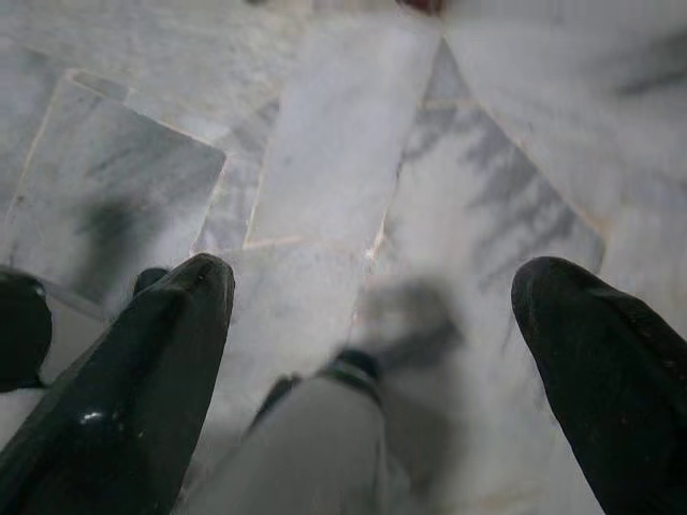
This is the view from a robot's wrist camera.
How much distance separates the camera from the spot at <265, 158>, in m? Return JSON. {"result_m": 0.663}
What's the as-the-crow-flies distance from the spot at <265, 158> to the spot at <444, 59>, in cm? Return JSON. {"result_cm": 30.6}
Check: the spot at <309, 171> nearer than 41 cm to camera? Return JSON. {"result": false}
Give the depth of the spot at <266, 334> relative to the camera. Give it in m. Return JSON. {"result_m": 0.634}
